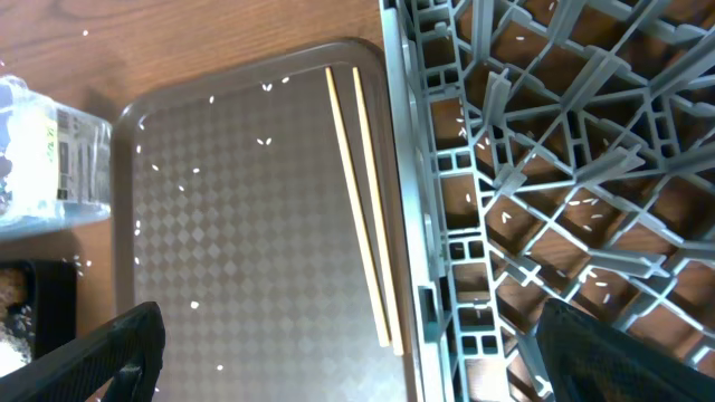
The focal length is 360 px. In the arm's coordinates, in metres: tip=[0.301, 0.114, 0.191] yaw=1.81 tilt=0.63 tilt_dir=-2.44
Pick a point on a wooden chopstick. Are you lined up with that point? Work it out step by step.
Wooden chopstick: pixel (365, 252)
Spot straight below the gripper: (413, 289)
Offset right in the picture ~ -0.052 m
Offset up in the picture ~ 0.017 m
Picture right, in the arm's axes = (cos(yaw), sin(yaw)) = (cos(1.81), sin(1.81)) = (-0.237, 0.972)
Picture up, in the arm's axes = (-sin(yaw), cos(yaw)) = (-0.972, -0.237)
Move = offset right * picture right + offset up * picture up = -0.052 * (-0.237, 0.972) + 0.017 * (-0.972, -0.237) = (-0.004, -0.055) m
New position = tip + move = (0.301, 0.114) + (-0.004, -0.055) = (0.297, 0.059) m
Distance to move = sqrt((-0.004)**2 + (-0.055)**2) = 0.055 m
Lined up (within 0.02 m)? 0.055 >= 0.02, so no
